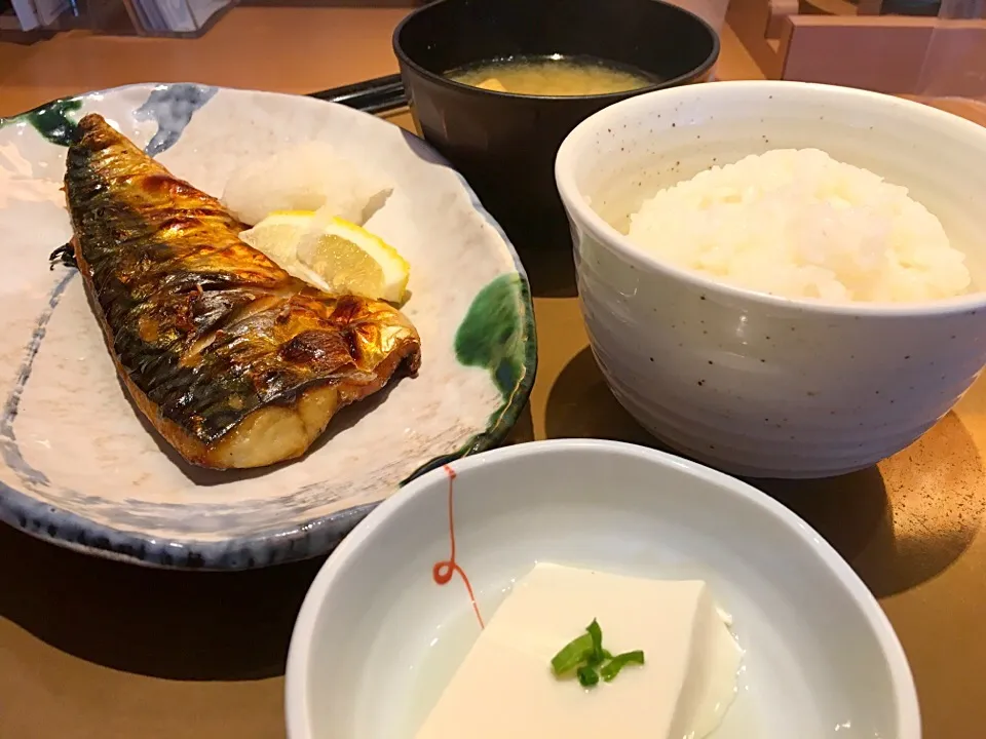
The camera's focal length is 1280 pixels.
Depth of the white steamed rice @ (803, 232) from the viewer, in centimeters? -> 35.0
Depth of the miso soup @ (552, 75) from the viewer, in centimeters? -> 53.0
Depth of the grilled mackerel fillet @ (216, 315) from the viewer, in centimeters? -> 40.8
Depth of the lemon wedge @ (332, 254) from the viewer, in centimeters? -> 45.1
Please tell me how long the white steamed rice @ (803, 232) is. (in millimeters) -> 94
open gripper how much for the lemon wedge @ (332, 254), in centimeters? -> 2.6
